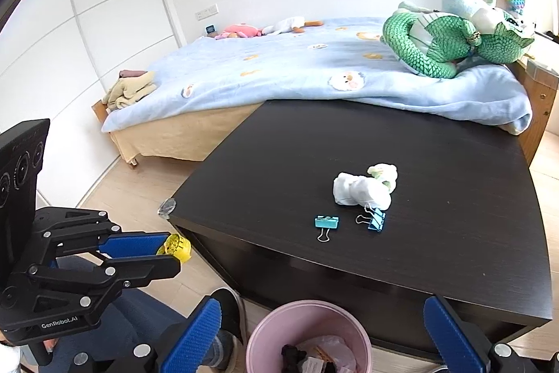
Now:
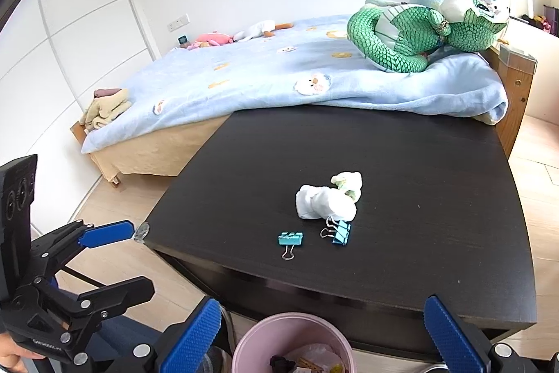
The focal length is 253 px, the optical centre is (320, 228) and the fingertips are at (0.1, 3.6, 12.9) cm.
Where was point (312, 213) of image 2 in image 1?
[349, 199]
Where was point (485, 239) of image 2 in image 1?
[508, 239]
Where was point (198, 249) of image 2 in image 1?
[228, 226]
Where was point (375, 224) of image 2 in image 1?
[409, 216]
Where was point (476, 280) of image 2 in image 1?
[499, 275]
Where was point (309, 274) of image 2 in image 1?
[344, 257]
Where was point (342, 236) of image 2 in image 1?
[377, 223]
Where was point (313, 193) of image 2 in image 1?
[351, 180]
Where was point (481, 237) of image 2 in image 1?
[504, 236]
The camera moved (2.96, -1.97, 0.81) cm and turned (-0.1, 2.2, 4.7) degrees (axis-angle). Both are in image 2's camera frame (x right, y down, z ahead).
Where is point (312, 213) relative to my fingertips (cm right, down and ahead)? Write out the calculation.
Match in image 1: (349, 199)
Lens distortion: small
Without the rotation = (349, 199) rotated by (0.1, -2.2, -4.7) degrees = (337, 197)
Disparity in x = 337 − 312 = 25 px
Pixels from centre = 337 − 320 = 17 px
Depth = (focal length × move right − pixels from centre × move ahead) / disparity = (253 × 2.96 − 17 × 0.81) / 25 = (748.88 − 13.77) / 25 = 735.11 / 25 = 29.4 cm
Right of the camera = (x − centre x) × depth / focal length = (312 − 320) × 29.4 / 253 = -0.9 cm
Down from the camera = (y − centre y) × depth / focal length = (213 − 228) × 29.4 / 253 = -1.7 cm
From the fingertips = (right, down, depth) − fingertips = (-0.9, -1.7, 29.4) − (0.1, 3.6, 12.9) = (-1.0, -5.3, 16.5) cm
Between the fingers? no
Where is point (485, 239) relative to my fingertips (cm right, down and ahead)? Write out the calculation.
Match in image 1: (508, 239)
Lens distortion: too large to triangulate
Depth ≈ 25.2 cm
Right of the camera ≈ 19.6 cm
Down from the camera ≈ 1.4 cm
From the fingertips = (right, down, depth) − fingertips = (19.6, 1.4, 25.2) − (0.1, 3.6, 12.9) = (19.5, -2.2, 12.3) cm
Between the fingers? no
